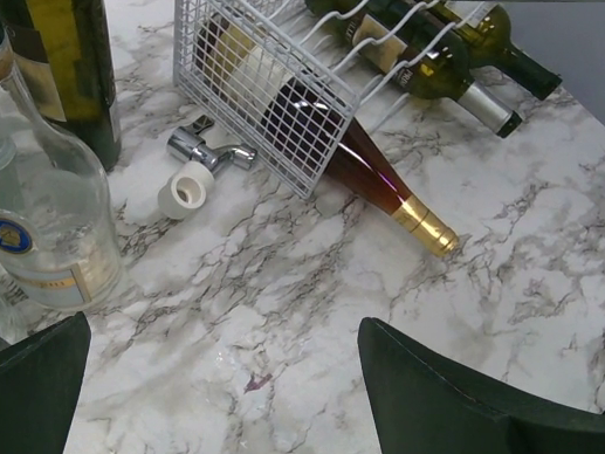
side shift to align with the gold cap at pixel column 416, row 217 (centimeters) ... right 17.0
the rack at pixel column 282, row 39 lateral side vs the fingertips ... right
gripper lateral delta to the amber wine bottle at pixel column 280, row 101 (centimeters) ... right 4.1
